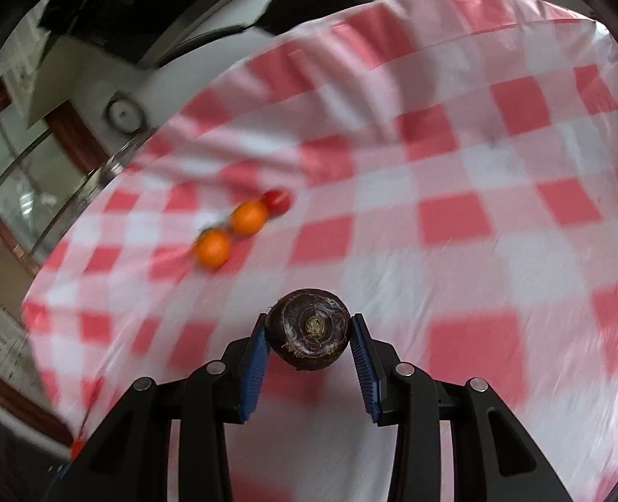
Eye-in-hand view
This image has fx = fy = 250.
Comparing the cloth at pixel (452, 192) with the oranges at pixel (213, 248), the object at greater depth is the oranges.
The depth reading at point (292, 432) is 116 mm.
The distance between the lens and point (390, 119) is 217 mm.
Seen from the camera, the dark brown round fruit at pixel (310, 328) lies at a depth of 102 mm.
